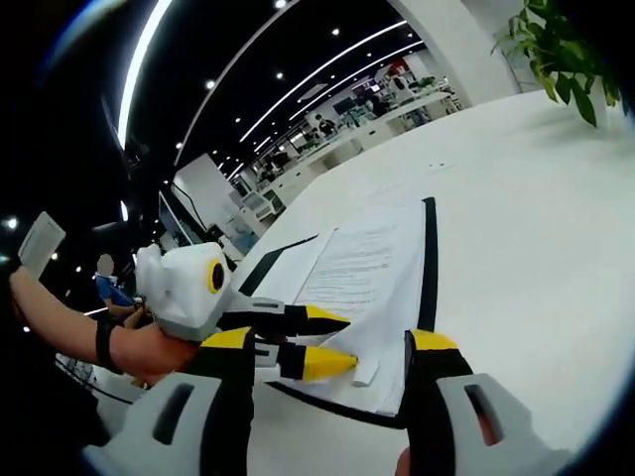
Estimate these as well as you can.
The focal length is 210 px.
How far do you reckon the surface at [369, 154] is from the surface at [270, 122]?
[A] 1121 cm
[B] 537 cm
[B]
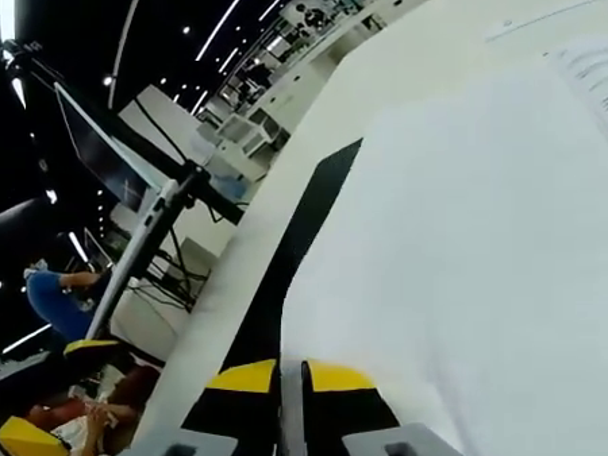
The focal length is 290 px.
How far do you reckon the surface at [460, 447] is from the surface at [266, 155]?
[A] 336 cm
[B] 204 cm
[A]
